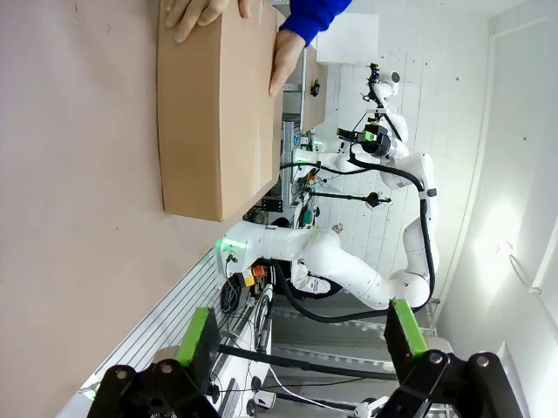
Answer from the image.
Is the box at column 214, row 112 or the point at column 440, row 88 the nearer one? box at column 214, row 112
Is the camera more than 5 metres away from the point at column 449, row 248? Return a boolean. False
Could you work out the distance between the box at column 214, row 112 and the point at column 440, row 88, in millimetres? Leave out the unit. 3070
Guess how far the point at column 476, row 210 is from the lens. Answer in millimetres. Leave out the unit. 2807
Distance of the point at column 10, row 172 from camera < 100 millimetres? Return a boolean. False
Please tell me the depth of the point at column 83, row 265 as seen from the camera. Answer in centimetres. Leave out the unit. 31.3
